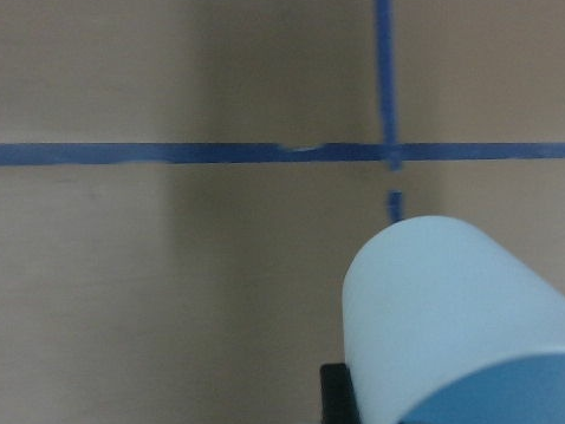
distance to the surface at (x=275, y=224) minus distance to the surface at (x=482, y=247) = 5.0 inches
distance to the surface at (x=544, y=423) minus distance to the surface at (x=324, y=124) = -4.9 inches
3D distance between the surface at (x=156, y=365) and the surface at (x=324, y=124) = 6.0 inches
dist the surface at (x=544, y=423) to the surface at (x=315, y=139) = 6.7 inches
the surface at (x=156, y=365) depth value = 11.5 inches
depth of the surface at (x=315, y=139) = 11.1 inches
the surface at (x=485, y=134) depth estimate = 11.5 inches
